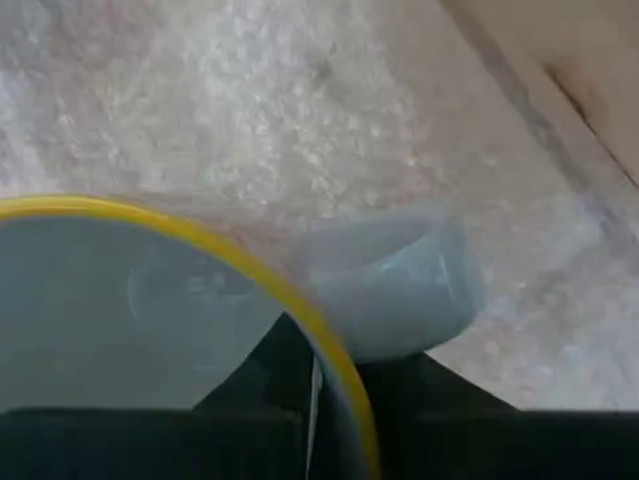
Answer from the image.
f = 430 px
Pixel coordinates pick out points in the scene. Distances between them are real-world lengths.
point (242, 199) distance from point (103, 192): 0.065 m.
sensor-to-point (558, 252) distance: 0.172 m.
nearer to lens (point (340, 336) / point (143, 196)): Point (340, 336).
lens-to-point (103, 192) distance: 0.186 m.
